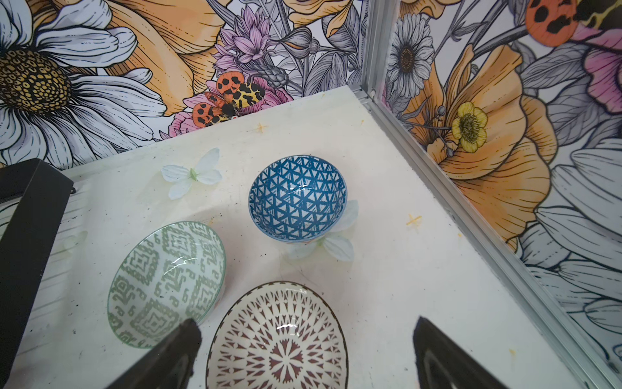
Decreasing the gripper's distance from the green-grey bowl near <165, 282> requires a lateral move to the left.
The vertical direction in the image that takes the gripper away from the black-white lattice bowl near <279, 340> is up.
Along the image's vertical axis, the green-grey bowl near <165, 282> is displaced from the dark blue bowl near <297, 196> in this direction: down.
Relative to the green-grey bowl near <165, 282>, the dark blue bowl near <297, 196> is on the right in the image.
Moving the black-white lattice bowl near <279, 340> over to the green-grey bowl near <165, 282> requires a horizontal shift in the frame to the left.
